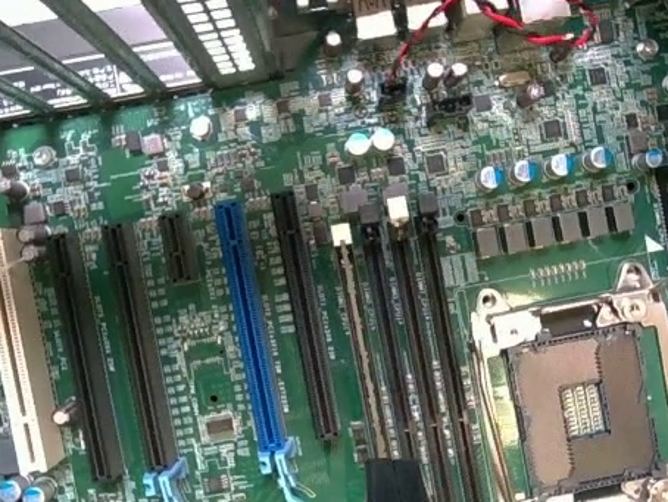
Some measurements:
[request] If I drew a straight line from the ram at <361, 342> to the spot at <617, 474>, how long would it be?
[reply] 110 mm
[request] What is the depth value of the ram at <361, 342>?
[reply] 213 mm
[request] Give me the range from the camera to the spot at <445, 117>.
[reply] 212 mm
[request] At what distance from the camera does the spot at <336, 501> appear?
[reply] 217 mm
